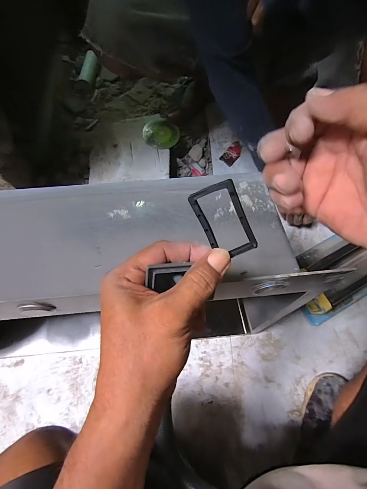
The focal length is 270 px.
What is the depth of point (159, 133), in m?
0.79
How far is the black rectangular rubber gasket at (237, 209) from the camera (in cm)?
20.8
